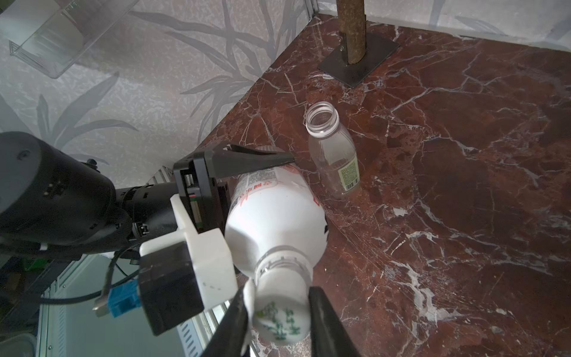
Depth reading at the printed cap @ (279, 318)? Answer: Measured from the camera, the printed cap @ (279, 318) is 8.0 cm away.
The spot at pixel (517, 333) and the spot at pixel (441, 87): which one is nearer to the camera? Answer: Of the spot at pixel (517, 333) and the spot at pixel (441, 87), the one in front from the camera's view is the spot at pixel (517, 333).
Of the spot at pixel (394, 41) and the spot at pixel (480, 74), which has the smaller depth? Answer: Of the spot at pixel (480, 74) and the spot at pixel (394, 41), the one nearer the lens is the spot at pixel (480, 74).
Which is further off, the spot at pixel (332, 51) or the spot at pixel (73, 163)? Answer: In terms of distance to the camera, between the spot at pixel (332, 51) and the spot at pixel (73, 163) the larger belongs to the spot at pixel (332, 51).
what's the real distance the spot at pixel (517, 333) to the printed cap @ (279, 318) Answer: The estimated distance from the printed cap @ (279, 318) to the spot at pixel (517, 333) is 35.2 cm.
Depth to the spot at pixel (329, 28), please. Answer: The spot at pixel (329, 28) has a depth from the camera of 60.6 cm.
